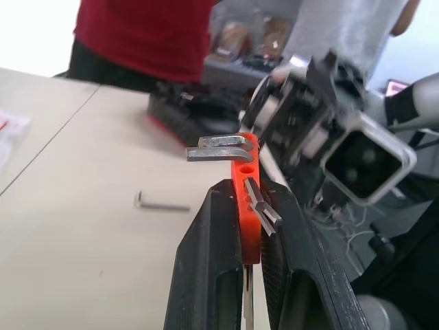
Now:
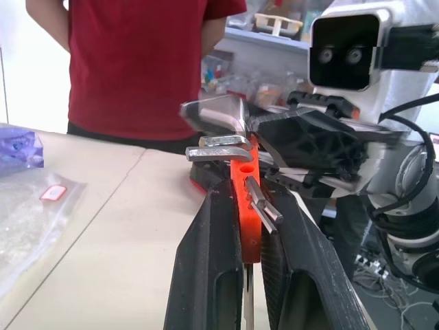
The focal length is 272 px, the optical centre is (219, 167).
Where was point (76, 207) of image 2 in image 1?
[19, 141]
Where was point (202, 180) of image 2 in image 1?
[159, 114]
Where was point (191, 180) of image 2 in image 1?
[148, 116]
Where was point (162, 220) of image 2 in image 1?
[117, 154]
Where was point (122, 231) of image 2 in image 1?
[72, 164]
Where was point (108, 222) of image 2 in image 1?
[56, 156]
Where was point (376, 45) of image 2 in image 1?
out of view
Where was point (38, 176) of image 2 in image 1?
out of view
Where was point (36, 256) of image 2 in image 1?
out of view
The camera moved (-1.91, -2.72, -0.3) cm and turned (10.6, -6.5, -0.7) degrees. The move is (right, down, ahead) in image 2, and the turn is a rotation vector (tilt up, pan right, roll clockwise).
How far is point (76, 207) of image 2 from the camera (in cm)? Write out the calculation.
Match in image 1: (19, 141)
Lens distortion: small
Corrected for the turn = (19, 141) rotated by (-10.6, 6.5, 0.7) degrees = (63, 189)
Parallax in y = 189 - 207 = -18 px
Pixels from centre = 189 - 167 = 22 px
Depth = (focal length * move down - pixels from centre * move ahead) / parallax = (272 * (-2.72) - 22 * (-0.3)) / (-18) = (-739.84 - (-6.6)) / (-18) = -733.24 / (-18) = 40.7 cm
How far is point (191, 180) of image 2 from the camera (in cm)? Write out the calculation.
Match in image 1: (148, 116)
Lens distortion: small
Corrected for the turn = (148, 116) rotated by (-10.6, 6.5, 0.7) degrees = (181, 167)
Parallax in y = 167 - 180 = -13 px
Pixels from centre = 167 - 167 = 0 px
Depth = (focal length * move down - pixels from centre * move ahead) / parallax = (272 * (-2.72) - 0 * (-0.3)) / (-13) = (-739.84 - 0) / (-13) = -739.84 / (-13) = 56.9 cm
